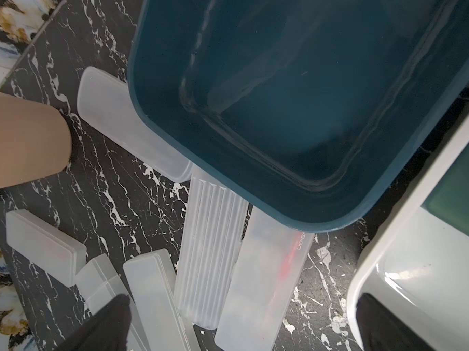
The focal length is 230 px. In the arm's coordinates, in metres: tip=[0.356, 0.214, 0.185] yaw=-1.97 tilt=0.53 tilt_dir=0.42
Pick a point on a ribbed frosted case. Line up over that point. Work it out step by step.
Ribbed frosted case: pixel (216, 209)
Where the gripper would land: (291, 232)
Offset right in the image ~ -0.106 m
Offset up in the image ~ -0.011 m (as if seen from straight overhead; perspective puts the point's pixel above the landing spot)
Image right, in the arm's axes = (cos(yaw), sin(yaw)) = (cos(-1.97), sin(-1.97)) = (-0.389, -0.921)
Image up, in the arm's axes = (-sin(yaw), cos(yaw)) = (0.921, -0.389)
Move = offset right * image right + offset up * image up = -0.106 * (-0.389, -0.921) + (-0.011) * (0.921, -0.389) = (0.031, 0.102) m
Target = tip + move = (0.356, 0.214) + (0.031, 0.102) = (0.387, 0.316) m
Length of the move = sqrt(0.031**2 + 0.102**2) = 0.107 m
Already lined up (within 0.02 m)? 0.107 >= 0.02, so no
